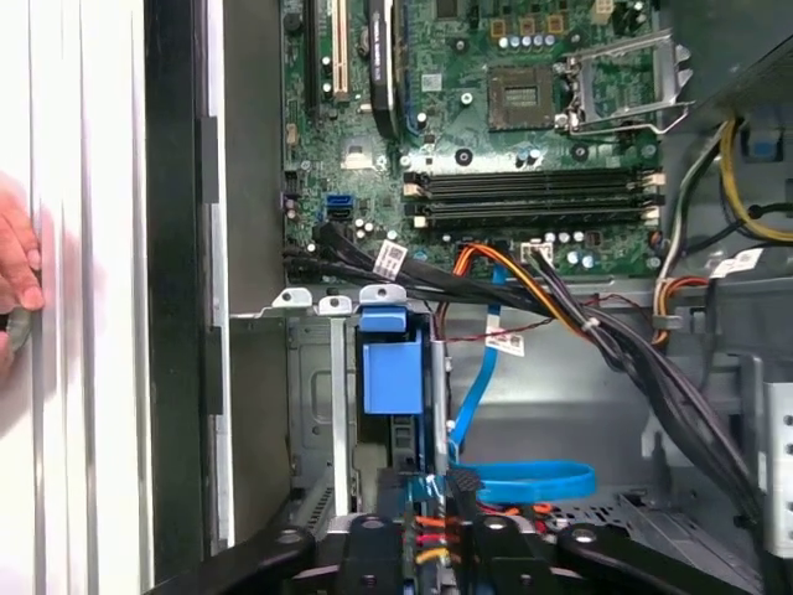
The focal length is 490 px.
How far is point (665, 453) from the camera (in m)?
0.270
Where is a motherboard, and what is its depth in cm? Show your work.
Position in the image: (434, 139)
Edge pixels: (284, 139), (658, 139)
Apparent size = 658 - 284 = 374 px
Physical size: about 24.3 cm
Distance from the camera = focal length * physical size / apparent size = 490 * 24.3 / 374 = 31.8 cm
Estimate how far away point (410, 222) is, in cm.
32.1
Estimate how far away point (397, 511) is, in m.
0.134
